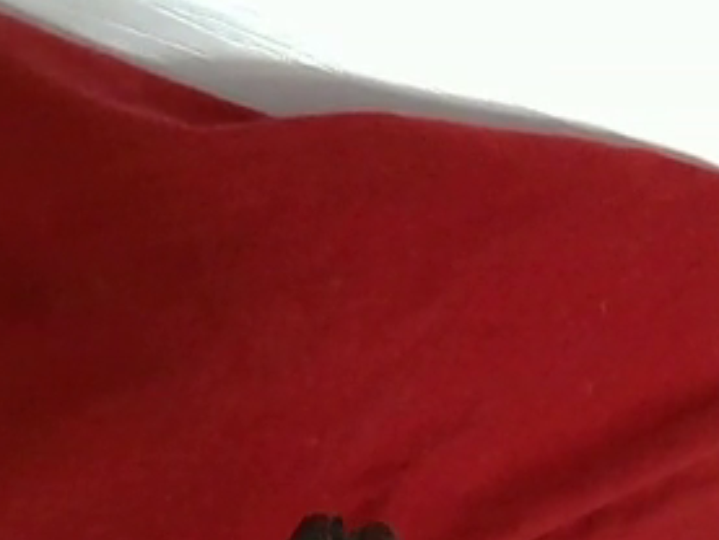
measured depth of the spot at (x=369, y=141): 0.16 m
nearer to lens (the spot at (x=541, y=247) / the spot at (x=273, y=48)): the spot at (x=273, y=48)
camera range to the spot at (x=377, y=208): 0.17 m
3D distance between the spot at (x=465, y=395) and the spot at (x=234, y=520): 0.05 m
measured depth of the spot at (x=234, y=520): 0.19 m
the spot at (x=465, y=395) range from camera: 0.20 m
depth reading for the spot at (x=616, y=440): 0.23 m
